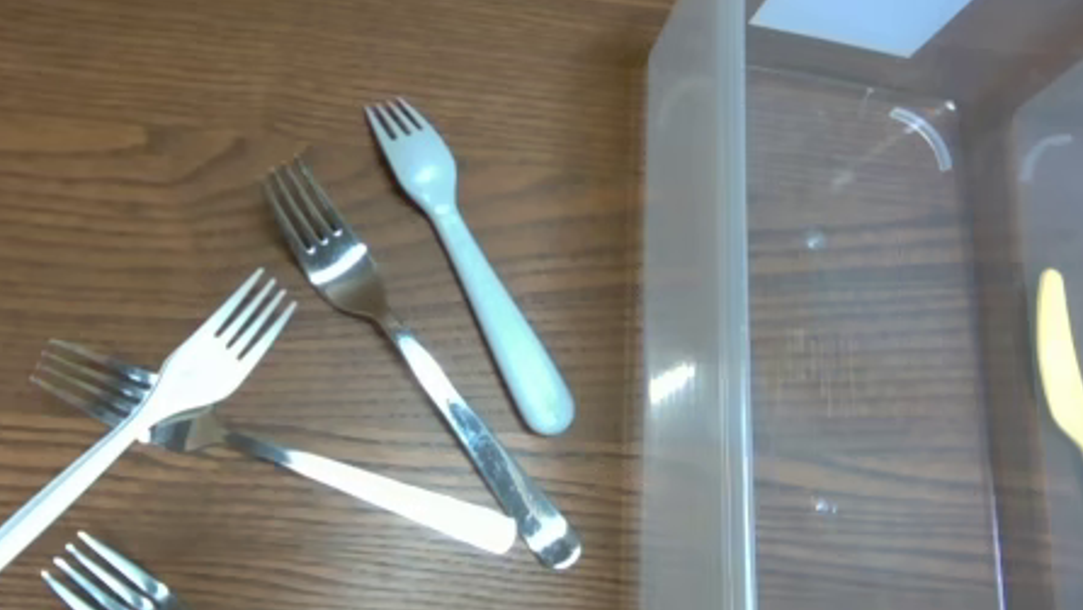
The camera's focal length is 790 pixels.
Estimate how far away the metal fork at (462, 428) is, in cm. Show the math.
True size ≈ 19.9 cm
Opposite edges: (269, 173), (567, 566)
Apparent size = √((567 − 269)² + (566 − 173)²) = 493 px
Distance = focal length × true size / apparent size = 790 × 19.9 / 493 = 31.9 cm
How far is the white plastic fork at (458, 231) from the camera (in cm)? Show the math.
True size ≈ 15.6 cm
Opposite edges: (391, 104), (562, 428)
Apparent size = √((562 − 391)² + (428 − 104)²) = 366 px
Distance = focal length × true size / apparent size = 790 × 15.6 / 366 = 33.7 cm
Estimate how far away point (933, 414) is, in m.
0.35
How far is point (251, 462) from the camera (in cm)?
29.9
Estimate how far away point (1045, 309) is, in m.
0.36
